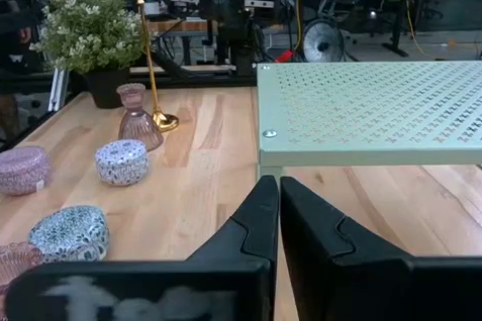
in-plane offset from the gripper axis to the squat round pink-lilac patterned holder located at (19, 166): Left: 28.3 cm, down: 10.6 cm.
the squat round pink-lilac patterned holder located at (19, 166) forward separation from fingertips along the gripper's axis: 24.9 cm.
